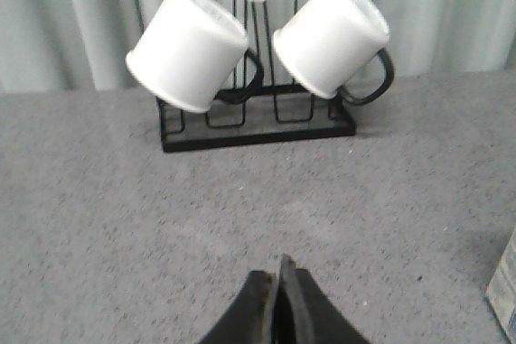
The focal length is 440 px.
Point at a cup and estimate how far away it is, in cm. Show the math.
Pixel: (187, 53)
Endpoints: (149, 24), (253, 93)
Span in pixels = √((253 - 149)² + (93 - 24)²) = 125 px
Actual span ≈ 12.1 cm
Distance from the camera = focal length × actual span / span in pixels = 440 × 12.1 / 125 = 42.6 cm
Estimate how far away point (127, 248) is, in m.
0.371
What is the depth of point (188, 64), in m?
0.401
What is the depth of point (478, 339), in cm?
30.7
